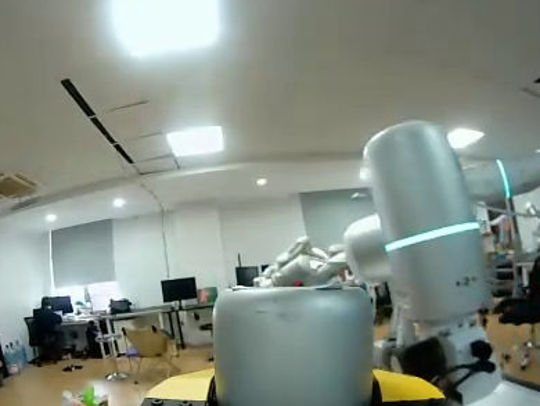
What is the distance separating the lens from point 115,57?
1.675m

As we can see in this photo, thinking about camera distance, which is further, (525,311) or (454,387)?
(525,311)

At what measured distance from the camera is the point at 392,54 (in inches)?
80.97

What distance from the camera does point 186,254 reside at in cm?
484.5

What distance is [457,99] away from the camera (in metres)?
2.642

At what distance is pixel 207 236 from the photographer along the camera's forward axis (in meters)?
4.960

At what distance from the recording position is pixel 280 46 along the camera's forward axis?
1958mm

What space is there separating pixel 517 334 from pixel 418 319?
10.654 ft

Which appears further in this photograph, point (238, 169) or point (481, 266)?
point (238, 169)

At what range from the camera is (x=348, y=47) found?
6.564 feet

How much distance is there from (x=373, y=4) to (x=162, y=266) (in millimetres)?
4731

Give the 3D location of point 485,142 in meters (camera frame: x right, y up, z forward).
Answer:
(3.367, 1.130, 3.709)

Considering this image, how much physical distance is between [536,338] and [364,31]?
10.139ft

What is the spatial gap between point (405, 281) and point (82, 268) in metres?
5.742

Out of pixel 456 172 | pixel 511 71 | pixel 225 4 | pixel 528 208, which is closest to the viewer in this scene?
pixel 456 172

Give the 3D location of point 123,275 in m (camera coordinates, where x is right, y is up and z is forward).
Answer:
(-2.628, -1.175, 4.646)

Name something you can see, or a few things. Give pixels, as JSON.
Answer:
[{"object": "grey cylinder", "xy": [292, 319]}]

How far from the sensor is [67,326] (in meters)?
3.885
